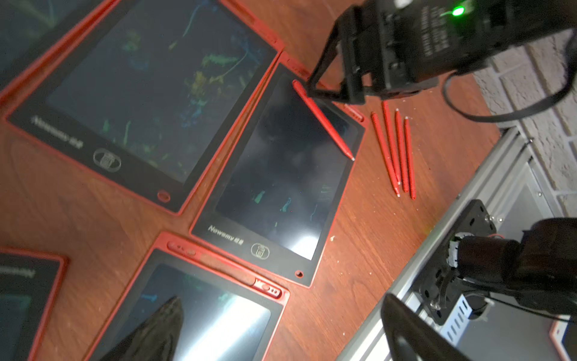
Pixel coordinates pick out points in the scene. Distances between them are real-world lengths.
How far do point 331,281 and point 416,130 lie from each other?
250 millimetres

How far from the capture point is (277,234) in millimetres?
219

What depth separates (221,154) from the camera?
207 mm

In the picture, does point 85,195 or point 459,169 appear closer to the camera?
point 85,195

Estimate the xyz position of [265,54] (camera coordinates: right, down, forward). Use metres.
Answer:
(-0.022, -0.140, 0.231)

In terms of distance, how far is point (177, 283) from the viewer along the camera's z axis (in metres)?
0.183

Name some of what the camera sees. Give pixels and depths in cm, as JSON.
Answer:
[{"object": "stylus", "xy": [323, 120], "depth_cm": 24.8}, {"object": "tablet", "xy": [280, 194], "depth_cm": 22.4}]

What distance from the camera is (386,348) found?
25.7cm

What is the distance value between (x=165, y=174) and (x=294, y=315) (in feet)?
0.626

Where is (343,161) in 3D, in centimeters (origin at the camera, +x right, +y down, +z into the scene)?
(7.4, -2.8, 25.7)

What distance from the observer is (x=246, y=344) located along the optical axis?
20.0 centimetres

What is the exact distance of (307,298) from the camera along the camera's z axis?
0.229 m

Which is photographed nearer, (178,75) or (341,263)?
(178,75)

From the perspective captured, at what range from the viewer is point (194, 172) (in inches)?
7.69

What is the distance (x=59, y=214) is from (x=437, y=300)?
16.88 inches

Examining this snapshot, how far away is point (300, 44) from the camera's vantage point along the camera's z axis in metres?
0.249

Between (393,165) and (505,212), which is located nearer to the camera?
(393,165)

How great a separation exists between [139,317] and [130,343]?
142 millimetres
